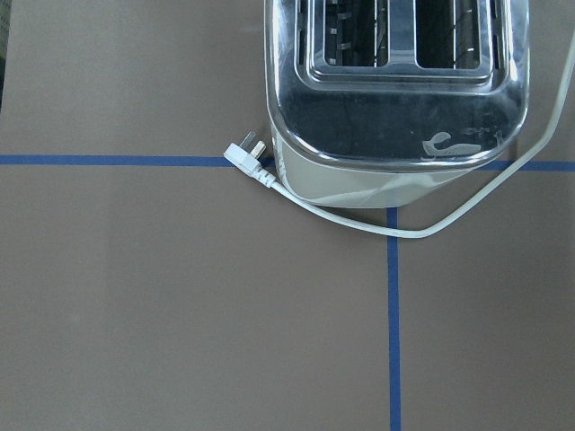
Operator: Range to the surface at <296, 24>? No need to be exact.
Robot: 24 cm
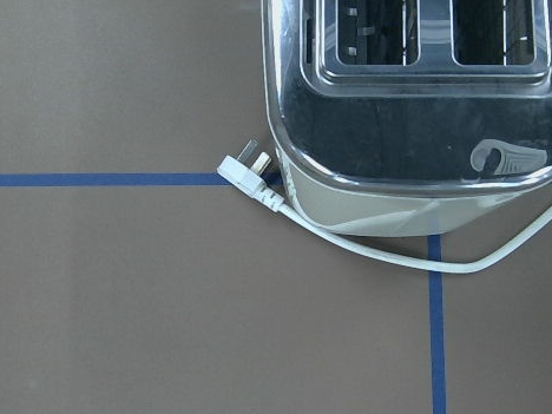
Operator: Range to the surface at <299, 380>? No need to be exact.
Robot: 40 cm
